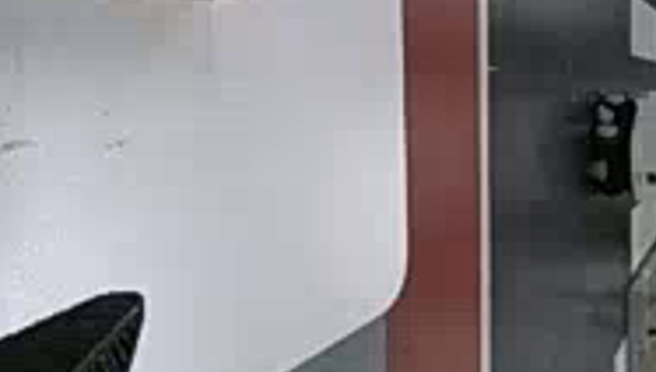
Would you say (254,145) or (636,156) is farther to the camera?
(636,156)

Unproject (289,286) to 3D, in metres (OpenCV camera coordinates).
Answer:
(-0.020, 0.055, 0.448)

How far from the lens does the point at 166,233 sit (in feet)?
1.186

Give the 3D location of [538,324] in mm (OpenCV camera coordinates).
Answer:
(1104, 723, 3959)

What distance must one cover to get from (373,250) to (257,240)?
129 millimetres

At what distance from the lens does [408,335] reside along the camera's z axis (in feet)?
8.376

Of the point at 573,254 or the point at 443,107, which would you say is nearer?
the point at 443,107

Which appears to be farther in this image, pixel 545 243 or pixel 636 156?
pixel 636 156

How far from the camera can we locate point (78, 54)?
0.316 m

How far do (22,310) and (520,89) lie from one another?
3432 mm

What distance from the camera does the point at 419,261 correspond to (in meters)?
2.600

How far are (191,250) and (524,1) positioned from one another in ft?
11.258

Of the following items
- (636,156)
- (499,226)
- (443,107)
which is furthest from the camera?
(636,156)

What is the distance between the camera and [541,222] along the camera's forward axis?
394.9 centimetres

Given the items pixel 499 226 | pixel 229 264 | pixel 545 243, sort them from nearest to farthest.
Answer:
pixel 229 264 < pixel 499 226 < pixel 545 243

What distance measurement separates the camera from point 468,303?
3.028 m

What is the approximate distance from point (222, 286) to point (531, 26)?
3535 millimetres

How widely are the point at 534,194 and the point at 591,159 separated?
1419mm

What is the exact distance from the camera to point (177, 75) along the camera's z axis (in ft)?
1.193

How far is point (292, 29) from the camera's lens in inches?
17.31

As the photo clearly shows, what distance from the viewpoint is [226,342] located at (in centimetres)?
40.1

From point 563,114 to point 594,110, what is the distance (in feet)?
2.863

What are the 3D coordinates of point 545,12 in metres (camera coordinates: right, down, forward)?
(1.156, -0.920, 3.873)
